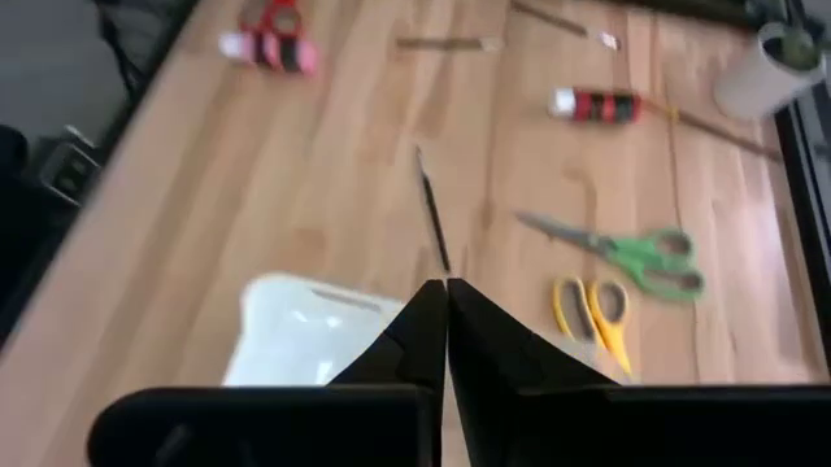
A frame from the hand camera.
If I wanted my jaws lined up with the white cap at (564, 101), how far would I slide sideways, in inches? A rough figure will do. 6 to the right
